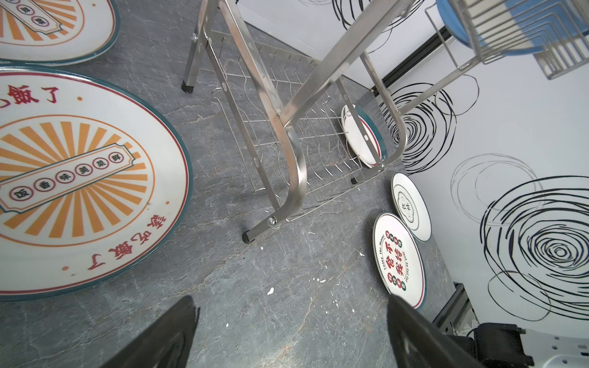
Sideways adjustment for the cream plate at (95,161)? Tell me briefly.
For the cream plate at (95,161): 19.9 cm left.
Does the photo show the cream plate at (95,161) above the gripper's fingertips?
Yes.
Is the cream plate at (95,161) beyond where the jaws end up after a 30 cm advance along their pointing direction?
No
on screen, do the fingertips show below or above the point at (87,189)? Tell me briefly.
In the picture, the fingertips are below the point at (87,189).
